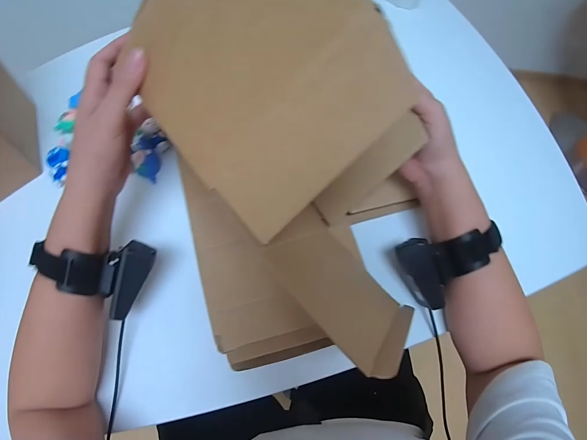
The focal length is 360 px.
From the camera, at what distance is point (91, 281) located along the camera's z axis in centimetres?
25.9

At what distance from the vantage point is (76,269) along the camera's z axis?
247mm

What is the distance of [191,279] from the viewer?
0.358m

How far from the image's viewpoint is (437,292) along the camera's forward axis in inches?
12.82

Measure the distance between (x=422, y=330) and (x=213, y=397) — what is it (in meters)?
0.226

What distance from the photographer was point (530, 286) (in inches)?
15.06

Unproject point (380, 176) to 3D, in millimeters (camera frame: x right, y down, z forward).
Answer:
(77, -40, 314)

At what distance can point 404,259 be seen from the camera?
13.12 inches

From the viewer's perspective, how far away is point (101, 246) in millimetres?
266

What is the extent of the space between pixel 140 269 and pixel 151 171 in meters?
0.142

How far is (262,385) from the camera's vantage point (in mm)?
328

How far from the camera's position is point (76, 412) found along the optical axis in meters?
0.257

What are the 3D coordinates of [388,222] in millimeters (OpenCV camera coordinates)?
(103, 1, 384)

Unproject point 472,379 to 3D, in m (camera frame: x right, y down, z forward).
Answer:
(0.201, 0.164, 0.330)

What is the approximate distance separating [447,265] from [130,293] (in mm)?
293
